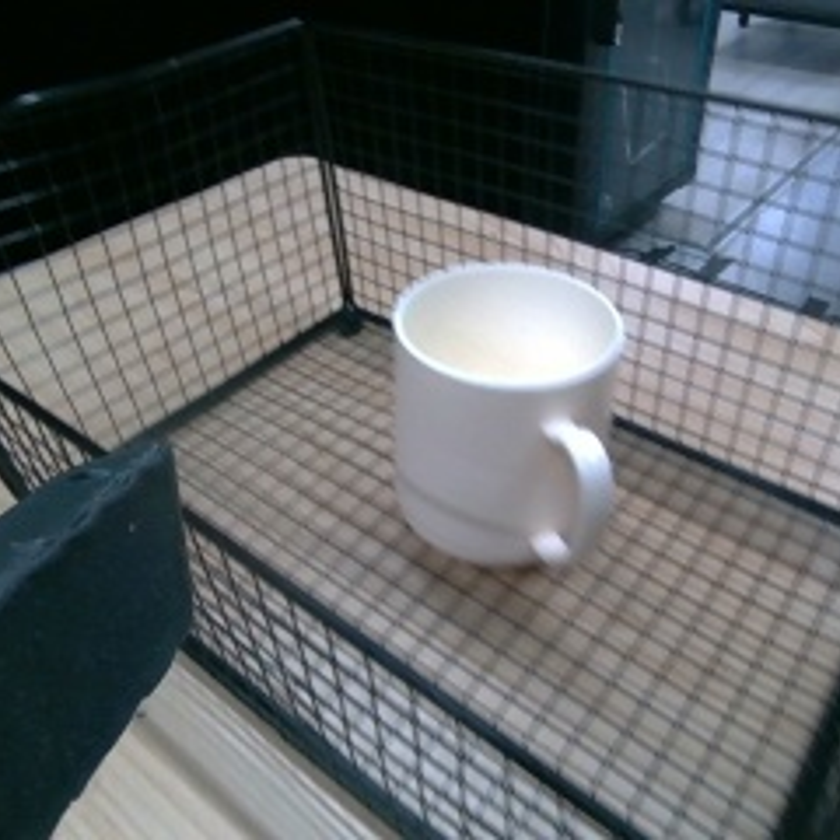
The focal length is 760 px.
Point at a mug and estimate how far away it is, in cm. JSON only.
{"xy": [505, 411], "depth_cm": 24.0}
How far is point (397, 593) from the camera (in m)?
0.30
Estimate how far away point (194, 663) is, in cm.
27.8
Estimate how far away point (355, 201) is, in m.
0.59
